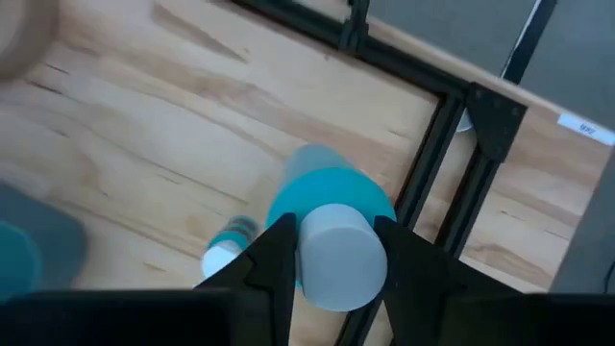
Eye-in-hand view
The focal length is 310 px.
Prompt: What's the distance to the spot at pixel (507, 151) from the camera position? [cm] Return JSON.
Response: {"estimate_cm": 29.8}

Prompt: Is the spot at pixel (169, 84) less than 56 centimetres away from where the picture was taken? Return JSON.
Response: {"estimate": true}

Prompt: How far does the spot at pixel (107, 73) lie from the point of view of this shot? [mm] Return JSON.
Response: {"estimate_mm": 298}

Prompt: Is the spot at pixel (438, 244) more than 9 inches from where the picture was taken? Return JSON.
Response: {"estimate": true}

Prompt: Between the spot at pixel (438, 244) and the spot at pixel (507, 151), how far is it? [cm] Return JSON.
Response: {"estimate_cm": 11.3}

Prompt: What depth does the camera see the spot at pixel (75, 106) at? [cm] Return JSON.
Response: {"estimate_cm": 29.7}

